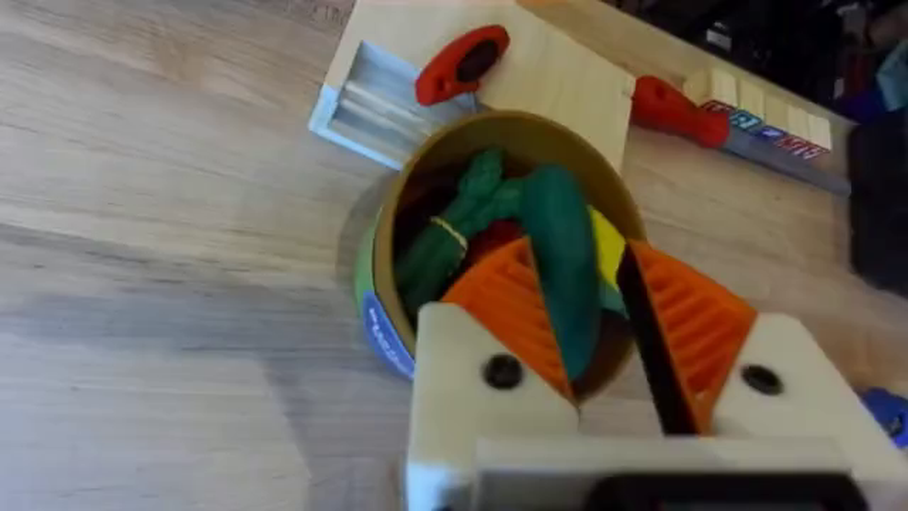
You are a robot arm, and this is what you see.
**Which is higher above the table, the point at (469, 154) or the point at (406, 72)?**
point at (469, 154)

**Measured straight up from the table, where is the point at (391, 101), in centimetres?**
4.1

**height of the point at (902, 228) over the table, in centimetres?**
5.7

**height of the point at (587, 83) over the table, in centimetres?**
5.4

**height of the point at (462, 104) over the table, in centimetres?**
4.3

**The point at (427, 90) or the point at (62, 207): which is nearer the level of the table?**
point at (62, 207)

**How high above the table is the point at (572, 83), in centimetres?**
5.4

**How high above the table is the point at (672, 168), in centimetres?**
0.0

